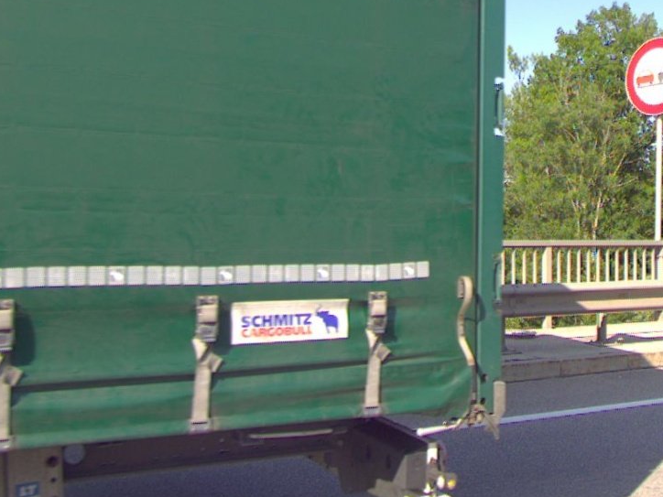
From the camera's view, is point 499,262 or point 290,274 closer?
point 290,274

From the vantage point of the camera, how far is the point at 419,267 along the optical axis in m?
3.04

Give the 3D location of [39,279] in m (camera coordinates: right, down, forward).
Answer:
(-0.77, 0.08, 2.47)

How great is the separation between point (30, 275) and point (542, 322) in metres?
1.74

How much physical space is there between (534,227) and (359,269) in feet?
2.37

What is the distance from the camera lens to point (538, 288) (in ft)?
10.8

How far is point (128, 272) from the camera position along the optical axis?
254 centimetres

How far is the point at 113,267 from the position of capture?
8.23ft

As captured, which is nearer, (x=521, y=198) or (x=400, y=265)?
(x=400, y=265)

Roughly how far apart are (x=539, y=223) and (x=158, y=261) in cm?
139

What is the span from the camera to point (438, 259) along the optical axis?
3.09 meters

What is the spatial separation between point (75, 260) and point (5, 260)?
179 mm

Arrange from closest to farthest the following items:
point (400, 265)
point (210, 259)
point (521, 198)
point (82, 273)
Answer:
point (82, 273) < point (210, 259) < point (400, 265) < point (521, 198)

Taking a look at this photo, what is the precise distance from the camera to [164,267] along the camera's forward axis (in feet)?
8.54

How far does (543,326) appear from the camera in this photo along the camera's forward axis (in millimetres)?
3250

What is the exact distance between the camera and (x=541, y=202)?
3277mm

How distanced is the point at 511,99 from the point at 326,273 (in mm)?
935

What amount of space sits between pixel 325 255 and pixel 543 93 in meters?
1.01

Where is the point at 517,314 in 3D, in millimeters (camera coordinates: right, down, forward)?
(676, 228, 3221)

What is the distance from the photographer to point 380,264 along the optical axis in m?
2.99

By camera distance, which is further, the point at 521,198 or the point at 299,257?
the point at 521,198

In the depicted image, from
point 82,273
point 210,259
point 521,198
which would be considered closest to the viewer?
point 82,273

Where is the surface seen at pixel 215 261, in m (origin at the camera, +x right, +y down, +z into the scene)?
(-0.34, 0.04, 2.69)
